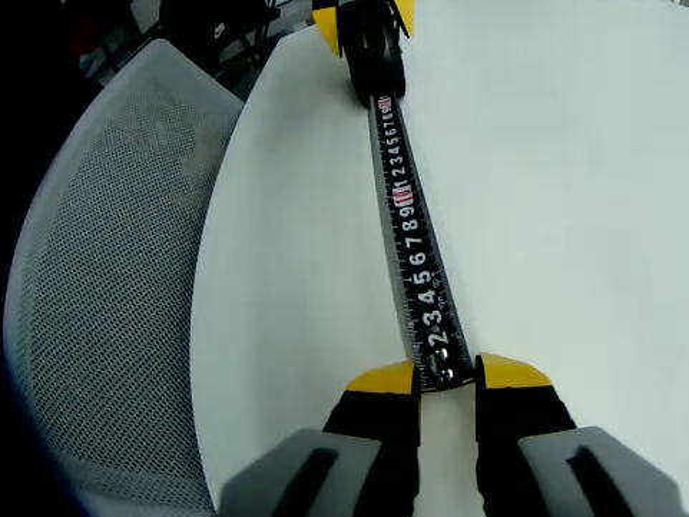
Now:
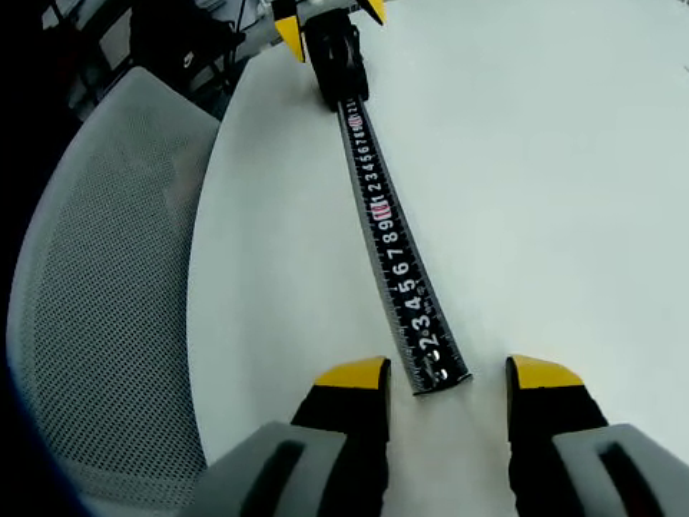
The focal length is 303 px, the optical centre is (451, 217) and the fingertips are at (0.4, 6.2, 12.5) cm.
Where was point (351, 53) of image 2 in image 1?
[389, 45]
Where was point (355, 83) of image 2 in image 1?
[391, 78]
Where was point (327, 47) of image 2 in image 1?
[361, 35]
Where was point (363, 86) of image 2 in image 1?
[399, 82]
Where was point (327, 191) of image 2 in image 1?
[348, 180]
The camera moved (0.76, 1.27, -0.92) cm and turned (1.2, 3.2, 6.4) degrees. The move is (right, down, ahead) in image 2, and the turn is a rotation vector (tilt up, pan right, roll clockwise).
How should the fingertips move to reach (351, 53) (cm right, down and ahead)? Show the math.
Same point in image 1: (389, 45)
Lens distortion: too large to triangulate
Estimated depth ~ 23.0 cm
Right of the camera ~ -8.8 cm
Down from the camera ~ -14.5 cm
Offset = (right, down, depth) - fingertips = (-8.8, -14.5, 23.0) - (0.4, 6.2, 12.5) = (-9.2, -20.7, 10.5) cm
Is that point where the fingertips would close? no
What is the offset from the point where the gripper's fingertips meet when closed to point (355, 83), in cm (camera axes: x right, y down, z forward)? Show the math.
Same point in image 1: (391, 78)
Lens distortion: too large to triangulate
Estimated depth ~ 24.5 cm
Right of the camera ~ -8.6 cm
Down from the camera ~ -12.0 cm
Offset = (right, down, depth) - fingertips = (-8.6, -12.0, 24.5) - (0.4, 6.2, 12.5) = (-9.0, -18.2, 12.0) cm
Is that point where the fingertips would close? no
